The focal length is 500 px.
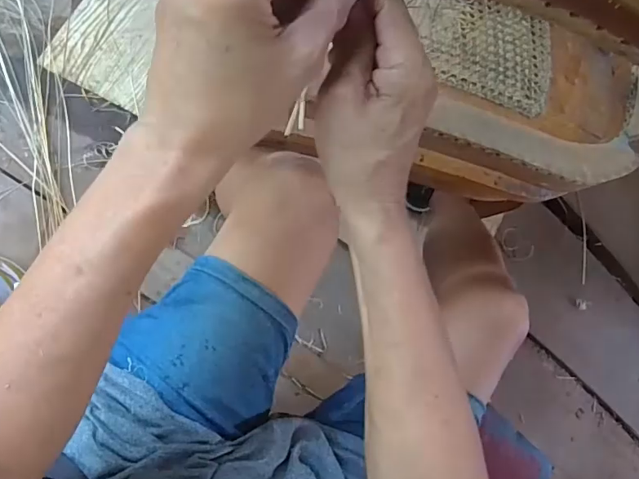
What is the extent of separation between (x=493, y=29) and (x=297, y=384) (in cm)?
66.3

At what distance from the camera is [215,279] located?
40.8 cm

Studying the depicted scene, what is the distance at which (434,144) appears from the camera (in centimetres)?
41.7

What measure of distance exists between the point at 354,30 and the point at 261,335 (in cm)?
25.4

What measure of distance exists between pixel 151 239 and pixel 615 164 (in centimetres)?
45.3

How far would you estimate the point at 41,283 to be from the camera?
21.3cm

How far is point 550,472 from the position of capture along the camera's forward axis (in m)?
0.959

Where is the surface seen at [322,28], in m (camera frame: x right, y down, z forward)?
(0.006, -0.101, 0.225)

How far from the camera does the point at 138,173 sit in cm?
22.1

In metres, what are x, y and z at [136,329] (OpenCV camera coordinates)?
(-0.165, 0.080, 0.427)

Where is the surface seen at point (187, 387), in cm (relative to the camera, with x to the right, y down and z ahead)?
(-10.7, 12.0, 38.6)

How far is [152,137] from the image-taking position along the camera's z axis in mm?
225

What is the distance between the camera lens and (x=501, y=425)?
93.2 cm

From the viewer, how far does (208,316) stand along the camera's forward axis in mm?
401

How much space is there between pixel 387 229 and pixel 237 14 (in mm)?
140

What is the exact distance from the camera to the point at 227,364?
39.5 centimetres
